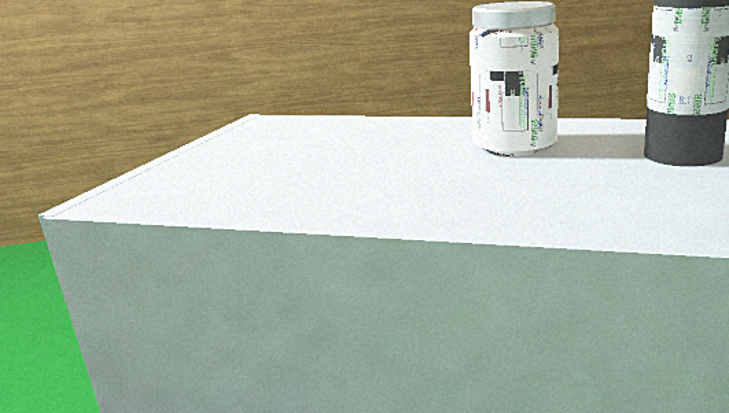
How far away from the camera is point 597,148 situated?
0.548 meters

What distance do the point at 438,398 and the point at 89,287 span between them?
27.0 cm

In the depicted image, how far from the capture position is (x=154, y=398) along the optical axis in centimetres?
54.5

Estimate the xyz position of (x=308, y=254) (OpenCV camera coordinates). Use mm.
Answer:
(-36, 31, 442)

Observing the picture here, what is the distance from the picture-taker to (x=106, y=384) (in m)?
0.558

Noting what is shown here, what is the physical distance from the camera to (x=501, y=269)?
39.6 cm

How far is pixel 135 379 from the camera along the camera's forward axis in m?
0.544

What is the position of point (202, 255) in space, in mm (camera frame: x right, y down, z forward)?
(-109, 34, 474)

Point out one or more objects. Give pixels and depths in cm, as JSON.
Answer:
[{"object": "jar", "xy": [514, 77], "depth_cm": 52.0}]

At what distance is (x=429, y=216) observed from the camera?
44.4cm

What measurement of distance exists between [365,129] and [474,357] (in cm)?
30.9

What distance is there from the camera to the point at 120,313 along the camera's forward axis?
20.55 inches

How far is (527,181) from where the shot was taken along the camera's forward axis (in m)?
0.488
